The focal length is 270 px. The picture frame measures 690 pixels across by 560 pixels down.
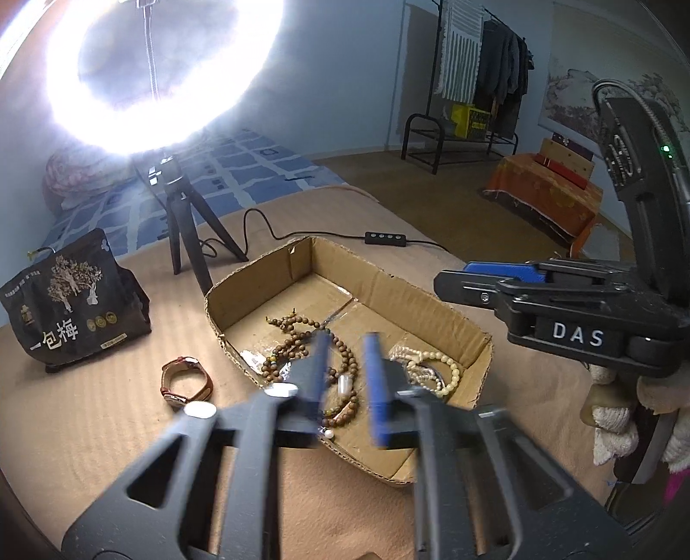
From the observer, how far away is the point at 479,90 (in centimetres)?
162.8

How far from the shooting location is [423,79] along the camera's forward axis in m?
1.724

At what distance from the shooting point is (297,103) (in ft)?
4.560

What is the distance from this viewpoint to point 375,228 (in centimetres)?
47.9

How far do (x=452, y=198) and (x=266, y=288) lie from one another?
137.1 centimetres

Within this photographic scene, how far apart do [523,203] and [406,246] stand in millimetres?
1308

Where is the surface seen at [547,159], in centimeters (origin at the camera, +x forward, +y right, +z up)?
(124.4, 131.8, 73.4)

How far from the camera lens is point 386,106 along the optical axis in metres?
1.746

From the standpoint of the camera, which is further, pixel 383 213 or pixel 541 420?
pixel 383 213

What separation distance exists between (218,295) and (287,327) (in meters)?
0.084

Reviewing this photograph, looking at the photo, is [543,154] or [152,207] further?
[543,154]

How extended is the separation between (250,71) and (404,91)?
2049 mm

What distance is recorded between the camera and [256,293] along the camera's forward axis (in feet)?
1.002

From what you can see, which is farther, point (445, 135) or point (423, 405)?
point (445, 135)

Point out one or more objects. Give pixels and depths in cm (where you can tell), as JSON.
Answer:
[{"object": "shallow cardboard box", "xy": [436, 302]}, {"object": "ring light", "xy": [186, 233]}, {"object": "brown-strapped watch", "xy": [186, 382], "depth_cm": 23.3}, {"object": "tan-covered bed", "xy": [86, 431]}, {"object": "black snack bag", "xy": [73, 302]}, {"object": "small white pearl", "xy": [330, 434], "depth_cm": 20.2}]

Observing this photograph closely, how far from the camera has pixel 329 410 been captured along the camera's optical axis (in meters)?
0.221

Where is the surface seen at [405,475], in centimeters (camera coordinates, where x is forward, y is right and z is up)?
(16.3, 4.8, -16.4)

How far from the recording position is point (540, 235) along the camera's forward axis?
3.938ft
